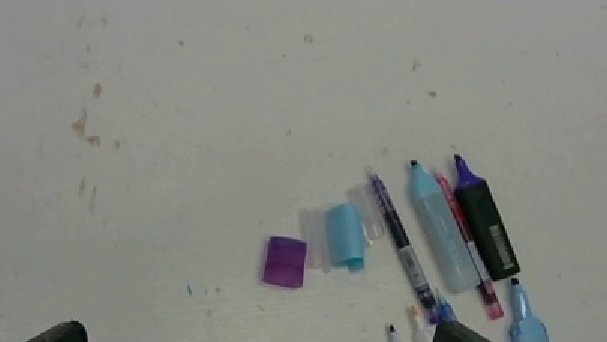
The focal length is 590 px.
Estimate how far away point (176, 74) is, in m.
0.414
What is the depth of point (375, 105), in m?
0.449
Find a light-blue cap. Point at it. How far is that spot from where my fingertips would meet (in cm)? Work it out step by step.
Where the fingertips would meet: pixel (267, 332), depth ≈ 14.8 cm
Light-blue cap: pixel (345, 231), depth ≈ 39.4 cm
Forward = object depth − fingertip depth = 39.4 − 14.8 = 24.6 cm
Right of the fingertips ≈ 3.9 cm
Down from the fingertips ≈ -2.7 cm
Distance = √(forward² + right² + down²) = √(24.6² + 3.9² + (-2.7)²) = 25.1 cm
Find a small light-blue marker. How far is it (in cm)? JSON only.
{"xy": [528, 332], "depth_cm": 41.6}
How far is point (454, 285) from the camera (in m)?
0.416
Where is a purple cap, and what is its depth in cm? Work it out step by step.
Location: (285, 257)
Opposite edges: (281, 286), (288, 237)
Span in pixels = √((288 − 281)² + (286 − 237)²) = 49 px
Physical span ≈ 3.3 cm
Depth = focal length × physical span ÷ span in pixels = 590 × 3.3 ÷ 49 = 39.7 cm
